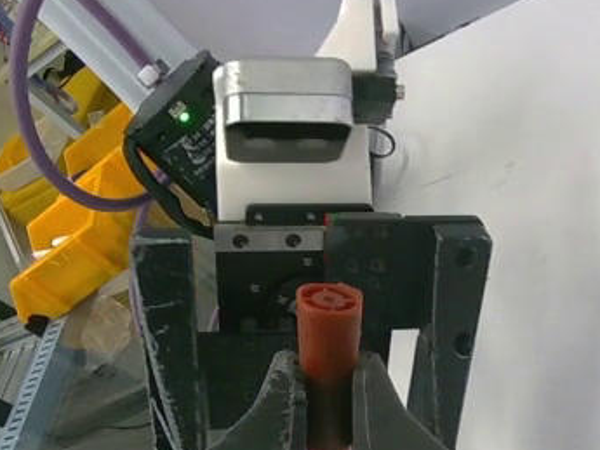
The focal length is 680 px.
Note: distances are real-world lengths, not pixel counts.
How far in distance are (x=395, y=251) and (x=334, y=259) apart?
0.076 feet

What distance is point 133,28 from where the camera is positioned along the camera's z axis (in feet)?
1.207

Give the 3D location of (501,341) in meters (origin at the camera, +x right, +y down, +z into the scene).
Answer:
(0.133, 0.076, 0.433)

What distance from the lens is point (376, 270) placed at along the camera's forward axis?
25.9cm

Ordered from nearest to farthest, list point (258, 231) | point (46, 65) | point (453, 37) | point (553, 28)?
point (258, 231), point (553, 28), point (453, 37), point (46, 65)

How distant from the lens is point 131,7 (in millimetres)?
367

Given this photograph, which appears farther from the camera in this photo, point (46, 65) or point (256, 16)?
point (46, 65)

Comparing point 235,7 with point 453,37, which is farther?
point 235,7

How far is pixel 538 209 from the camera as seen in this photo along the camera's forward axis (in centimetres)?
48.5

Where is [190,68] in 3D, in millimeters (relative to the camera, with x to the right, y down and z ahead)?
(-48, -69, 313)

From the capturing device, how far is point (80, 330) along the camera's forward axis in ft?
2.736

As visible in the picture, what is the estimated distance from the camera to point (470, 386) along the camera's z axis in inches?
16.83

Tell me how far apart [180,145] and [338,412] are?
20.5cm

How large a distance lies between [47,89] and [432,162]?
2056 millimetres

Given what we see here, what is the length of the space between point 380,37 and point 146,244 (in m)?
0.105

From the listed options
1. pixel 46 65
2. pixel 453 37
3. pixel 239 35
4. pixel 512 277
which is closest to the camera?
pixel 512 277

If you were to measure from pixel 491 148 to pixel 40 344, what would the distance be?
607 mm

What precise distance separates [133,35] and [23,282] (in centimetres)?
53.1

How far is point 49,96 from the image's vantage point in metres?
2.342

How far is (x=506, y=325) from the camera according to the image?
0.439 meters

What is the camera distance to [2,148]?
295.9cm

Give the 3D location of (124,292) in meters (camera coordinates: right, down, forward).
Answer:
(-0.208, 0.082, 0.815)
